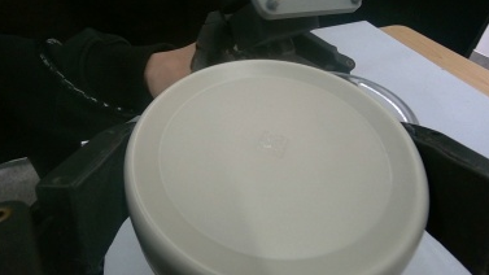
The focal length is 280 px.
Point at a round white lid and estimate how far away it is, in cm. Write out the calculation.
Location: (276, 180)
Edges: (126, 167), (422, 167)
Apparent span = 422 - 126 = 296 px
Physical span: about 7.5 cm
Distance from the camera = focal length * physical span / apparent span = 280 * 7.5 / 296 = 7.1 cm
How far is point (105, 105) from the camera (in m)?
0.247
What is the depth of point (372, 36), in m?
0.510
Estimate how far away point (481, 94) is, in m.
0.380
